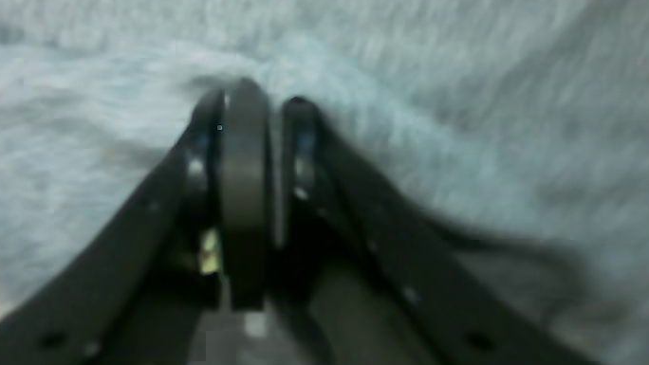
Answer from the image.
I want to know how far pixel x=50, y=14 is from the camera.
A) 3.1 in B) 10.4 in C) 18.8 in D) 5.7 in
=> D
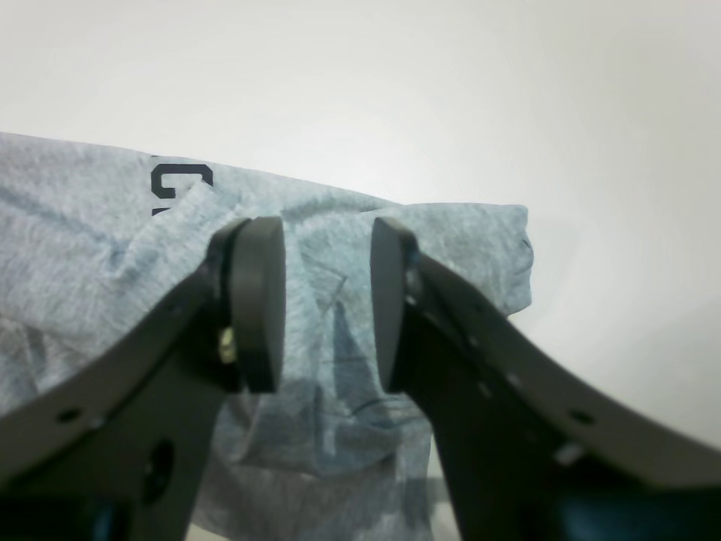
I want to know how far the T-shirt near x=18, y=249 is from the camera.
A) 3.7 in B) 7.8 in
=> B
